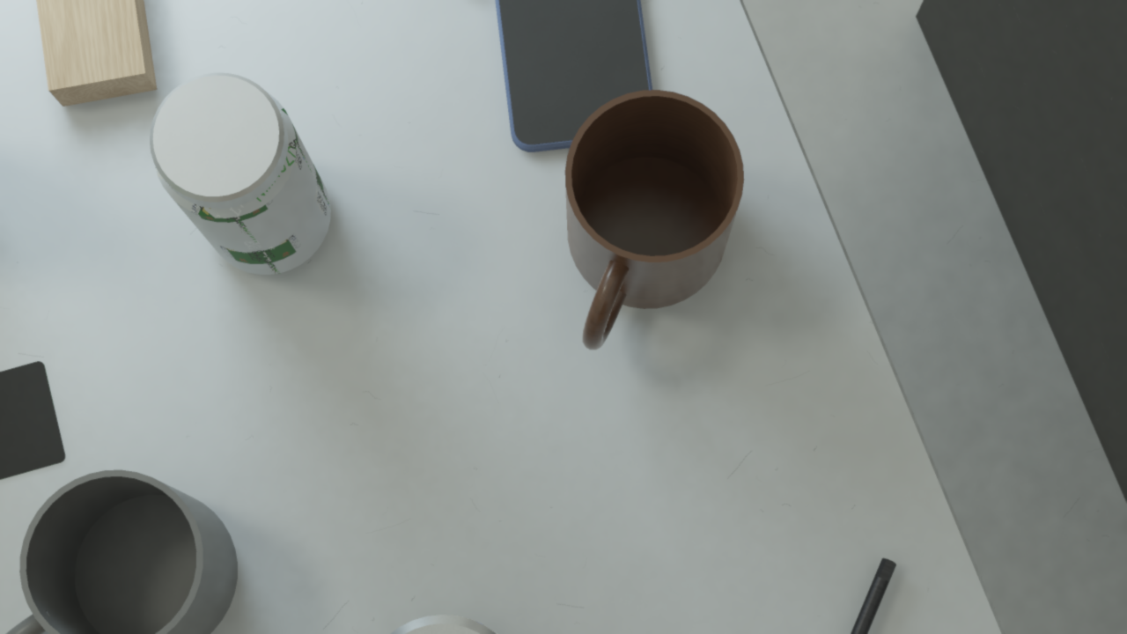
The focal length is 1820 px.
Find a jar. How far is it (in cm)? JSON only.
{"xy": [240, 173], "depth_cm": 80.1}
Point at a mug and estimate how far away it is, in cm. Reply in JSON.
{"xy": [649, 202], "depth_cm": 93.6}
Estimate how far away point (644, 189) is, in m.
0.938
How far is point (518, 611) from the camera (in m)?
0.899
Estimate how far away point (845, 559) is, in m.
0.902
